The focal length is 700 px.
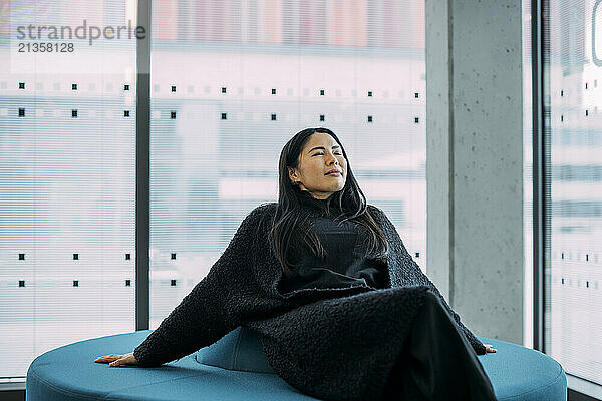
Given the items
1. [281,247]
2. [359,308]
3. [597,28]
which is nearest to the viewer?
[359,308]

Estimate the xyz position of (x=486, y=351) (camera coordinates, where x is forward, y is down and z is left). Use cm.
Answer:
(240, 52, -63)

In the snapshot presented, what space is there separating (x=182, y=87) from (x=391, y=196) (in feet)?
3.85

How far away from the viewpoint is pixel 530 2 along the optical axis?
137 inches

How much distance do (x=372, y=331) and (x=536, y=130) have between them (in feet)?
6.65

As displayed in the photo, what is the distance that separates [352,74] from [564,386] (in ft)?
6.19

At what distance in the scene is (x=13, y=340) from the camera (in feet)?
10.8

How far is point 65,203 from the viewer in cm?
330

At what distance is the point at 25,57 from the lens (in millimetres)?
3283

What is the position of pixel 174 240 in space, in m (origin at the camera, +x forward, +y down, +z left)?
(3.37, 0.19, 0.61)

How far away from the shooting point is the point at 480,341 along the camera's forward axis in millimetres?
2447

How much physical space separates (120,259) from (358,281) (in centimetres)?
150

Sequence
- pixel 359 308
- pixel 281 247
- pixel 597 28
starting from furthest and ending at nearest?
pixel 597 28, pixel 281 247, pixel 359 308

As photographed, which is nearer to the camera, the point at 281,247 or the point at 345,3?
the point at 281,247

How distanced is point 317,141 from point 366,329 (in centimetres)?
94

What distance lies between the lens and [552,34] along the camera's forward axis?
132 inches

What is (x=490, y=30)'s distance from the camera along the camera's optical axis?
10.8 ft

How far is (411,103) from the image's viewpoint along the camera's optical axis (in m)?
3.56

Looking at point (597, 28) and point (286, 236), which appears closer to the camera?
point (286, 236)

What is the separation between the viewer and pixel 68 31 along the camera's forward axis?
3316 millimetres

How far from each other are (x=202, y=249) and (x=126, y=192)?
0.45 m

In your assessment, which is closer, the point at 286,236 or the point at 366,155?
the point at 286,236

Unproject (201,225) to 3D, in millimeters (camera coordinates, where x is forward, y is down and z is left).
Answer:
(3389, 119, 483)
